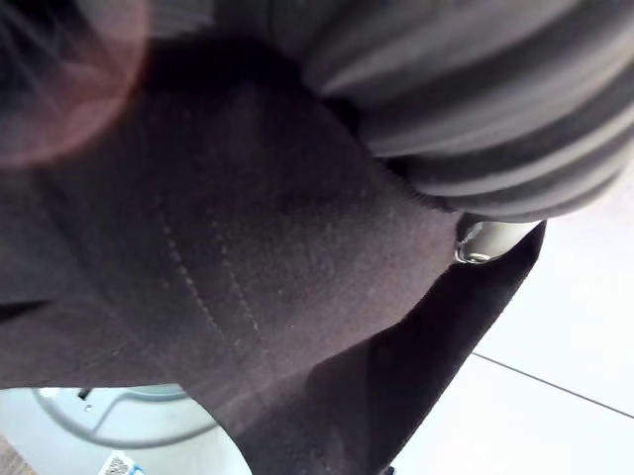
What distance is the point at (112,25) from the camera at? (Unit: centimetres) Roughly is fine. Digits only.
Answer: 5
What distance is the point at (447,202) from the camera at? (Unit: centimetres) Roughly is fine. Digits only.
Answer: 7
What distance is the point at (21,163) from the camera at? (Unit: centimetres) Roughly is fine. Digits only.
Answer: 5
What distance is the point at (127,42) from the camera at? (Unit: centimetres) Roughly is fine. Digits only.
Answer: 5
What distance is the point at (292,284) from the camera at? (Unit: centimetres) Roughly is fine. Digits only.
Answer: 6
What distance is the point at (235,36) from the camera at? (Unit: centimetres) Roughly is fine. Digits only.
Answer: 5
